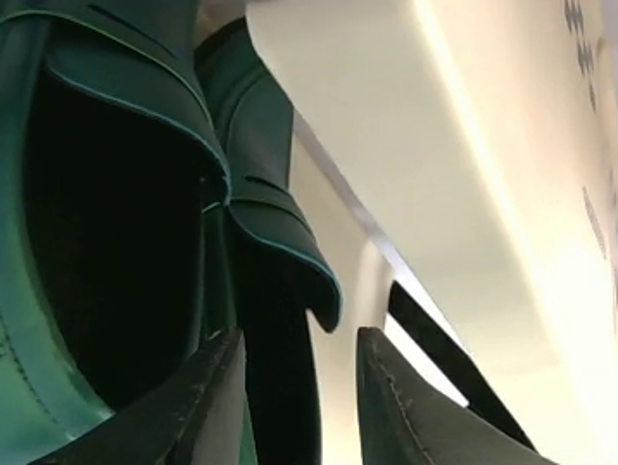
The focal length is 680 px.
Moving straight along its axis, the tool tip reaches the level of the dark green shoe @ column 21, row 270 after 0.025 m.
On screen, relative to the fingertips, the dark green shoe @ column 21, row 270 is higher.
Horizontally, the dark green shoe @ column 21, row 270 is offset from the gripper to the left.
